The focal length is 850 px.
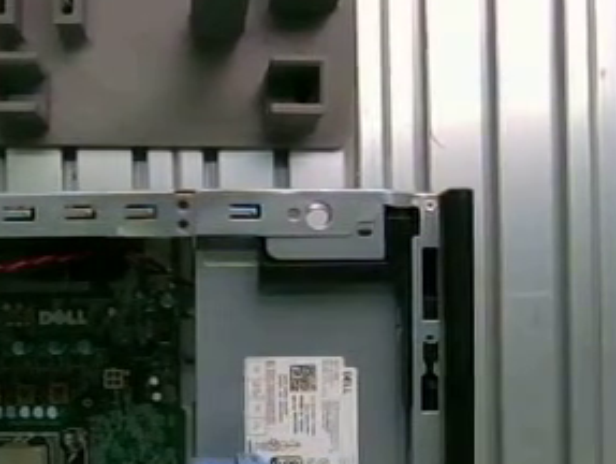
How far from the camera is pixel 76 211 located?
0.30m

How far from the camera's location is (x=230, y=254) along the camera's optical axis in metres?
0.32

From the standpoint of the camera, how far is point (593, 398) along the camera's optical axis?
1.631ft

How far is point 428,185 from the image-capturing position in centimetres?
49.6

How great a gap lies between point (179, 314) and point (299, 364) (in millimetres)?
151

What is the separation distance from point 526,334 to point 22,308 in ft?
0.92

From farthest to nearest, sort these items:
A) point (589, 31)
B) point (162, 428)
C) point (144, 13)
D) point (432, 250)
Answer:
1. point (589, 31)
2. point (144, 13)
3. point (162, 428)
4. point (432, 250)

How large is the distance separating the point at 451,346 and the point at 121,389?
203mm

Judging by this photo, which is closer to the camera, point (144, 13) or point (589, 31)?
point (144, 13)

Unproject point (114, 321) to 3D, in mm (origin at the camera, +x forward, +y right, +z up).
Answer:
(447, -104, -48)

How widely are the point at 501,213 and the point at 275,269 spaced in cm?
21.7

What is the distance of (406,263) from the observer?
1.054ft

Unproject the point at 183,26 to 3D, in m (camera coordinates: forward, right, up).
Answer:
(0.481, -0.070, 0.114)

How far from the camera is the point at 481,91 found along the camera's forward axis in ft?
1.66

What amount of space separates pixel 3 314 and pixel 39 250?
152 millimetres

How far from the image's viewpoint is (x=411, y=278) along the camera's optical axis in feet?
1.05

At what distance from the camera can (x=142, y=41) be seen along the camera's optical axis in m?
0.48

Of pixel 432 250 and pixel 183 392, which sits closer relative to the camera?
pixel 432 250

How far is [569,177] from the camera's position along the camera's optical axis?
50.8 cm

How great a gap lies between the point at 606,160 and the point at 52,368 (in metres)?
0.33

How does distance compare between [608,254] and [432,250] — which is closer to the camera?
[432,250]

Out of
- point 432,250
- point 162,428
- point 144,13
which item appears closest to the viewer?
point 432,250

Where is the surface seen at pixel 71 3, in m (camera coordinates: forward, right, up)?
(0.456, -0.127, 0.122)
